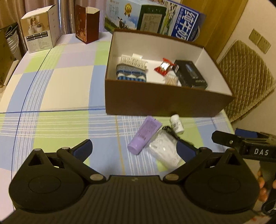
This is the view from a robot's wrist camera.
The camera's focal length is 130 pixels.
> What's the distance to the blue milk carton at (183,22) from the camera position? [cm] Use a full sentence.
From where the picture was taken, the blue milk carton at (183,22) is about 43.4 cm away.
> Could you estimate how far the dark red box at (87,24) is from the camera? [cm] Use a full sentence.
The distance between the lens and the dark red box at (87,24) is 39.1 cm.
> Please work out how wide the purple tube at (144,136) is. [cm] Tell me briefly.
In reality, the purple tube at (144,136) is 3.4 cm wide.
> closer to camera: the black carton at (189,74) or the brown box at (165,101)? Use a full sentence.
Between the black carton at (189,74) and the brown box at (165,101), the one more in the foreground is the brown box.
